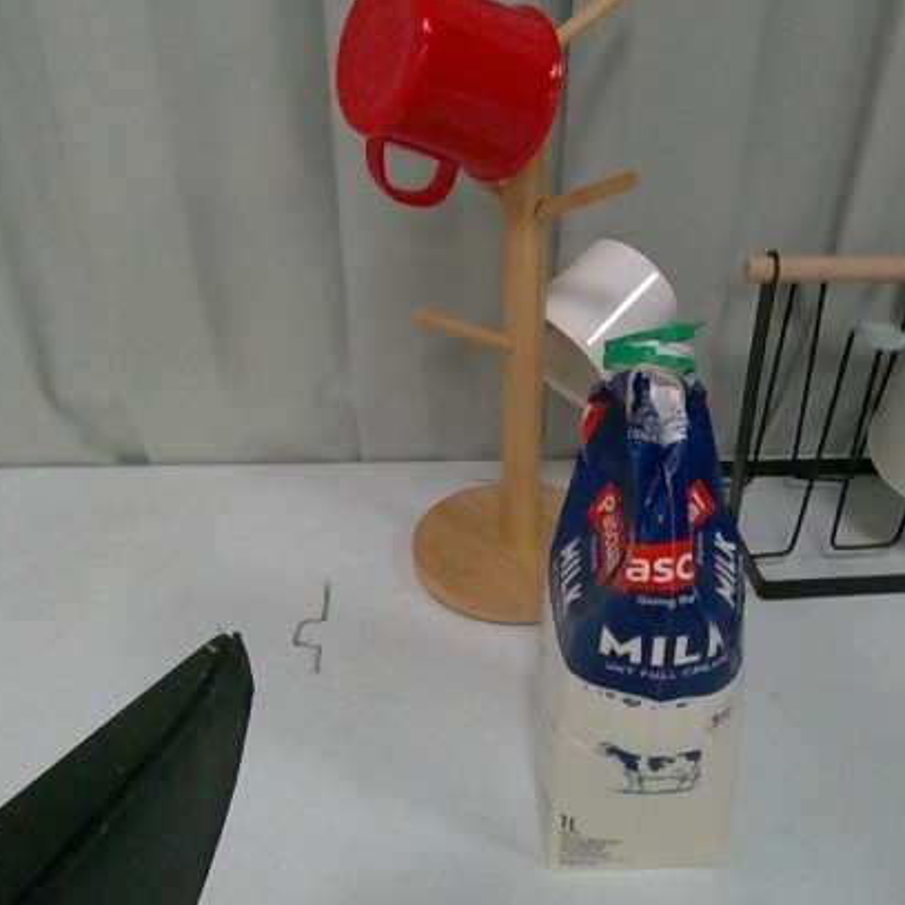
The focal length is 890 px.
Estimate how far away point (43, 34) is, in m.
0.43
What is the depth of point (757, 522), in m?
0.56
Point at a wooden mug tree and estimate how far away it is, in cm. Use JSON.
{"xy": [480, 544], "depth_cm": 51.6}
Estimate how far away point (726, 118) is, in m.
0.47
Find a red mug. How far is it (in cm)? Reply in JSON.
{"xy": [451, 72], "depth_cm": 33.2}
